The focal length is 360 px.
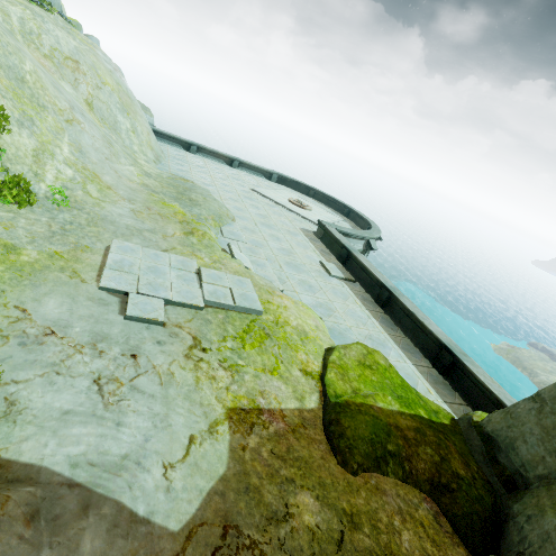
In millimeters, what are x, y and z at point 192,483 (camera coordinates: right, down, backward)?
(-1172, 2743, -5010)

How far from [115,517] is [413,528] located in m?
4.48

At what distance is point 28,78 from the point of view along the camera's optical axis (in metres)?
11.5

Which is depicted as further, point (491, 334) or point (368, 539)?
point (491, 334)

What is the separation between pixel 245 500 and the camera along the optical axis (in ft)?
16.9

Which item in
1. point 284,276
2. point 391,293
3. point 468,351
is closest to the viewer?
point 284,276

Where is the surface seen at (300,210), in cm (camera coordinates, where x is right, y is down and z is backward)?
(149, -480, -2504)

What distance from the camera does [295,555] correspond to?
4.88 metres

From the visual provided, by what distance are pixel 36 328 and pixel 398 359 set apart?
1014cm

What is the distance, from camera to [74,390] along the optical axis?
5369 millimetres

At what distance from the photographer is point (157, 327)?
7388 mm

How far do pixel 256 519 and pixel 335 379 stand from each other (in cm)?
368

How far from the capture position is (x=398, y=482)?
6748 mm

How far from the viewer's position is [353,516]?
18.8 ft

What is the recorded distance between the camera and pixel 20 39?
45.9 feet

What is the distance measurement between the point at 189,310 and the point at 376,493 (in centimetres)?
500

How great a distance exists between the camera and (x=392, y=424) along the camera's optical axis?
7559 mm

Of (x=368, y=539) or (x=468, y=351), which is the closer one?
(x=368, y=539)

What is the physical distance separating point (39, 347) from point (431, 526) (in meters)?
6.95

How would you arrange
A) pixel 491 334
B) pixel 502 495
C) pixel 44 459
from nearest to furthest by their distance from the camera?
pixel 44 459
pixel 502 495
pixel 491 334

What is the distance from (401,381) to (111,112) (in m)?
19.2

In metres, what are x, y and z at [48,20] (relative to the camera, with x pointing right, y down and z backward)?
(-11.86, -13.33, -16.58)

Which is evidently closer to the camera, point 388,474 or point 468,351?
point 388,474
